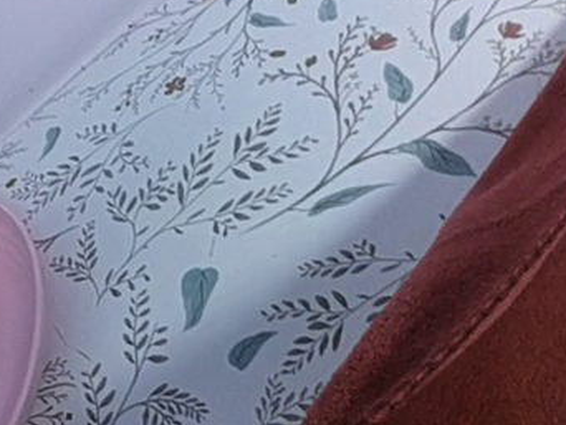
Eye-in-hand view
**Question:** Does the surface at 553,336 fall at a range of less than 9cm from the camera? (Y/N)
**Answer:** N

**Question:** Compared with the surface at 467,169, is the surface at 523,12 closer to the camera? (Y/N)
**Answer:** N

**Question:** Please identify which of the surface at 460,114 and the surface at 318,384 is nearest the camera.
**Answer:** surface at 318,384

**Question:** What is the distance between the camera and the surface at 128,233 (cm)? Number only.
**Answer:** 28.7

**Question:** Give the depth of the surface at 288,214 relative to the camera. In cm, please. Number only.
**Answer:** 26.6

**Question:** Compute the norm of the vector from the surface at 460,114 to the surface at 128,233. In cm, please. Number only.
**Answer:** 18.0

